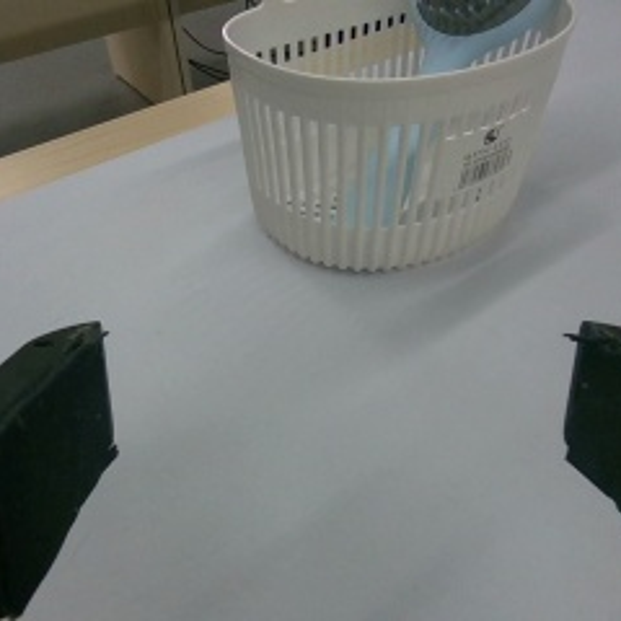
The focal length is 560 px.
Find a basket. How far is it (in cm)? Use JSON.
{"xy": [394, 156], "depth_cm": 22.7}
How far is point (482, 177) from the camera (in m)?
0.251
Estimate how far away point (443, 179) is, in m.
0.241
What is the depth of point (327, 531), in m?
0.193
